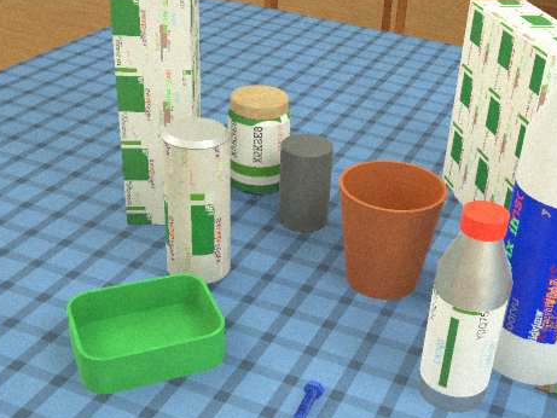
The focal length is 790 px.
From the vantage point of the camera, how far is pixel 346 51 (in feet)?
3.99

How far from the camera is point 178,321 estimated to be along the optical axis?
0.62 metres

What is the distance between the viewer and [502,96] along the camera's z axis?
2.319 feet

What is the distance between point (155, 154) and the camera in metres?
0.72

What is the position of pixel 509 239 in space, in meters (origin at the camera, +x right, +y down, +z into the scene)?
(0.163, 0.022, 0.547)

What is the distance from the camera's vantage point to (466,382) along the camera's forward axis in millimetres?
533

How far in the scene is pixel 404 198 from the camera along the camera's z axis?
68.7 centimetres

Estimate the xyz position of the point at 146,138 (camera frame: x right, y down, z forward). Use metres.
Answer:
(-0.115, -0.062, 0.710)

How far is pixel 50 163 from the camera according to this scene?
2.803ft

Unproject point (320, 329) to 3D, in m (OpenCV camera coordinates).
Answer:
(0.034, 0.096, 0.626)

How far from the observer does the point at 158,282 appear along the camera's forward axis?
24.73 inches

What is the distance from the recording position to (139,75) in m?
0.68
